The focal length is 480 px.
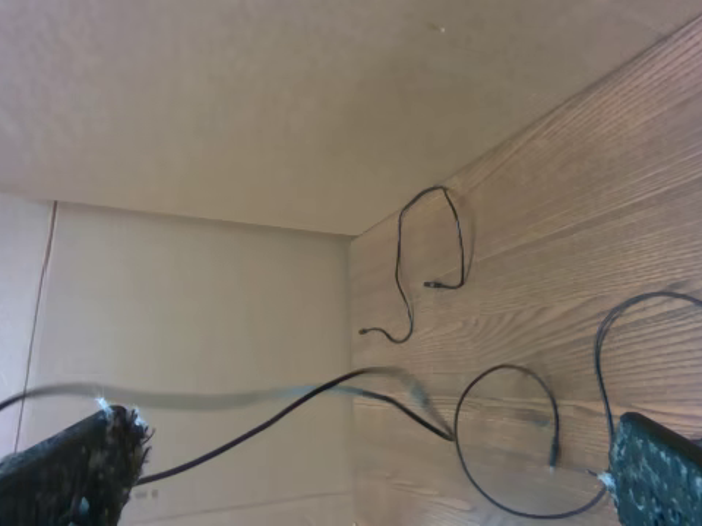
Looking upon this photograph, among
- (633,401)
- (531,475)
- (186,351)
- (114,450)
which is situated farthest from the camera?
(186,351)

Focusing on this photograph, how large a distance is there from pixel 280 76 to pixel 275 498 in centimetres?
88.9

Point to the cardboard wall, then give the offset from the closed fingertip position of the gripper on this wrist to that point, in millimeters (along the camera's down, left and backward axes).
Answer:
(211, 292), offset (31, 308, -964)

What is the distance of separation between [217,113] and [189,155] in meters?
0.146

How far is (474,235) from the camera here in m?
0.751

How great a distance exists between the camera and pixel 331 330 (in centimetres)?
116.5

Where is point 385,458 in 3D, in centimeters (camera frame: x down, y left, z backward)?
(40.7, -7.3, -98.9)

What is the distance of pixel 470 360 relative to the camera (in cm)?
74.6

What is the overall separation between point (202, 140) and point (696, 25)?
0.616 metres

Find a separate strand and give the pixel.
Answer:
(461, 247)

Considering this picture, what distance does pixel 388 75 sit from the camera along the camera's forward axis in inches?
21.24

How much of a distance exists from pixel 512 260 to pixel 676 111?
0.910 ft

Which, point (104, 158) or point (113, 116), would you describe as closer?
point (113, 116)

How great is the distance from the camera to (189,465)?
3.234 feet

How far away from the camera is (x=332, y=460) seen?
1.114m

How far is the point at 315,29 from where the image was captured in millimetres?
470

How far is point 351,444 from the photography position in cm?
113.8

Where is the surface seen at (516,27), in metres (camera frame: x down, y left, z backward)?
(-0.235, -0.165, -0.460)

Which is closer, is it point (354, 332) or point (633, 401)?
point (633, 401)
